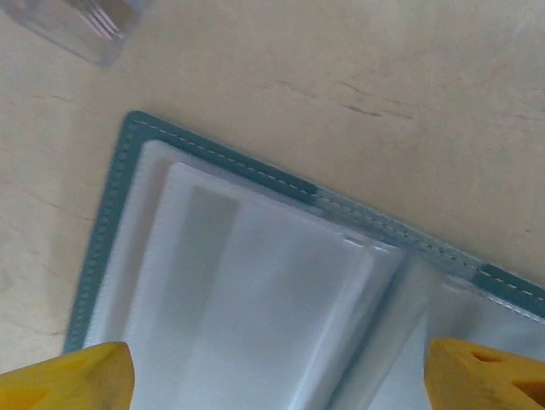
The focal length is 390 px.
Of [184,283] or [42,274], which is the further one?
[42,274]

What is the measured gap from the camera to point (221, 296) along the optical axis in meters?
0.11

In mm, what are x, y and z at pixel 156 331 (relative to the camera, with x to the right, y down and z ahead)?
(-34, 37, 113)

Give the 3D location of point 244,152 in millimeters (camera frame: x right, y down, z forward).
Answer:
(-8, -14, 109)

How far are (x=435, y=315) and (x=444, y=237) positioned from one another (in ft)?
0.07

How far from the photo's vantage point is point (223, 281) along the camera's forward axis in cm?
10.5

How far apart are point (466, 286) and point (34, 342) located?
0.482 ft

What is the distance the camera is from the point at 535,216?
9.3 cm

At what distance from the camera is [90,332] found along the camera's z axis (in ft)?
0.44

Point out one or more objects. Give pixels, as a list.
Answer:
- clear plastic sleeves [257,293]

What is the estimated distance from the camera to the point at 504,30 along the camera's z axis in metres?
0.09

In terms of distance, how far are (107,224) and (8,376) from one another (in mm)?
58

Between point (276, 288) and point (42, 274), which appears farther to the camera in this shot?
point (42, 274)

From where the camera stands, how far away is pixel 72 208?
5.02 inches

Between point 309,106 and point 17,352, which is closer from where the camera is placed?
point 309,106

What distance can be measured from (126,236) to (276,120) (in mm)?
60

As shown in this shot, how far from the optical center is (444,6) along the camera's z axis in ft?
0.30

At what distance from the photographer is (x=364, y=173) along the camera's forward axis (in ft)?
0.33
